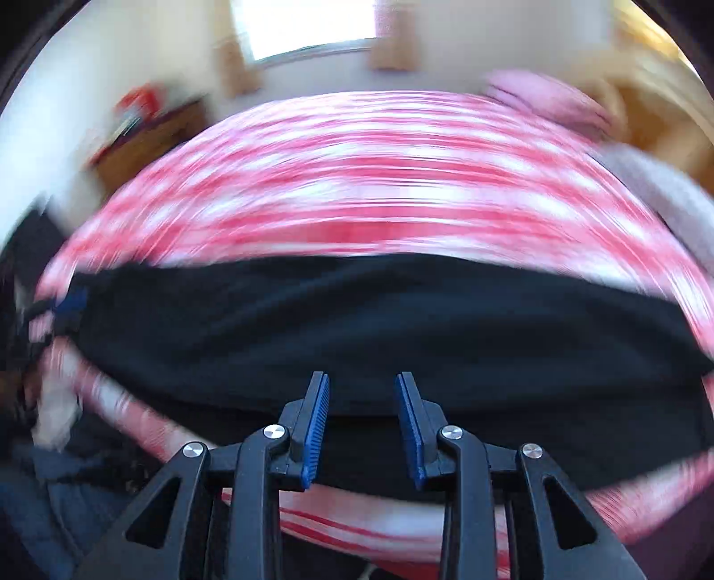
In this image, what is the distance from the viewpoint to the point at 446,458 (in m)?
0.066

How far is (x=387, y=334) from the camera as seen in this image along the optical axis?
0.173m

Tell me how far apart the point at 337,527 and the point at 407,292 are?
16.0 centimetres

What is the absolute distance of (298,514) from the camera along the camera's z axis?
12.1 cm

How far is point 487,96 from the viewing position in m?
0.958

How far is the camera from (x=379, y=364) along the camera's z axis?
0.533 ft

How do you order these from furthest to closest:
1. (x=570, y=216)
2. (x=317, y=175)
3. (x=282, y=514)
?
(x=317, y=175)
(x=570, y=216)
(x=282, y=514)

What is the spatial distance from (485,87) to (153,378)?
2438 millimetres

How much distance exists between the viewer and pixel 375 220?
27.9 centimetres

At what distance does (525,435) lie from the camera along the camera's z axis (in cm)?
12.3

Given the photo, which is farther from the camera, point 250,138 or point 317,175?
point 250,138

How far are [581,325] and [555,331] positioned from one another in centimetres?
2.5

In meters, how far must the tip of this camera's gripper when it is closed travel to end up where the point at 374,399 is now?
0.020

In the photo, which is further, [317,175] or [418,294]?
[317,175]

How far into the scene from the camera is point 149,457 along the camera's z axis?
0.153m

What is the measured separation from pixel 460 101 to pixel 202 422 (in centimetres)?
123.1

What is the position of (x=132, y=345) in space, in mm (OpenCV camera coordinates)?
(-241, 40, 215)

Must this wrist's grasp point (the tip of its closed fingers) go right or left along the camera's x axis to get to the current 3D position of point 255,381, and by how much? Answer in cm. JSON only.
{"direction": "left", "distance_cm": 7.2}

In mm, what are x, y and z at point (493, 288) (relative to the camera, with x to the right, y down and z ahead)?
(99, -13, 184)

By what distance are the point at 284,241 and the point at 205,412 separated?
18.6 cm

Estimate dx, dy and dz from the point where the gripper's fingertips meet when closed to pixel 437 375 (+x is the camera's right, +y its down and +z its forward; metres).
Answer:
(0.042, 0.001, 0.015)

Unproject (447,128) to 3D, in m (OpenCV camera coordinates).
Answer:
(0.210, -0.426, 0.526)

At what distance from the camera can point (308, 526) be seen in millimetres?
116

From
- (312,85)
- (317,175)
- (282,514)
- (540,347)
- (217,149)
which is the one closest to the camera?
(282,514)

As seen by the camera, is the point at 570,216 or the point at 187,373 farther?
the point at 570,216

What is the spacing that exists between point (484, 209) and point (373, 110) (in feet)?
2.151

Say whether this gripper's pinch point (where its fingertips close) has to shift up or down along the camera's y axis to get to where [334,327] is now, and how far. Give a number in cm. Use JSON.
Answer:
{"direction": "up", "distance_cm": 2.3}
